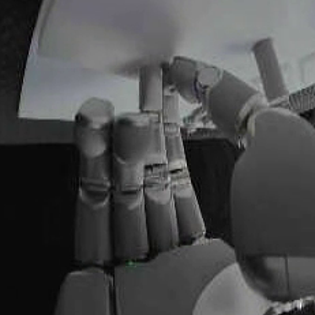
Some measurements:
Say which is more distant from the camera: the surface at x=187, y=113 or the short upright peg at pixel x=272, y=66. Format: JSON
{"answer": "surface at x=187, y=113"}
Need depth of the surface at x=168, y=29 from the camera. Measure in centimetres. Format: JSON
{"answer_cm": 8.7}
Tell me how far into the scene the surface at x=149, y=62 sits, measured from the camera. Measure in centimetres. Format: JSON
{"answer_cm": 11.3}
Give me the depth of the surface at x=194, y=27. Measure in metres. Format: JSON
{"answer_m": 0.088}
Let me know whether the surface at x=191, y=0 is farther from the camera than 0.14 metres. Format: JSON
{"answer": false}
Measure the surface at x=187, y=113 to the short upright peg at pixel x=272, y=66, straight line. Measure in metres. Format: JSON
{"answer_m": 0.174}
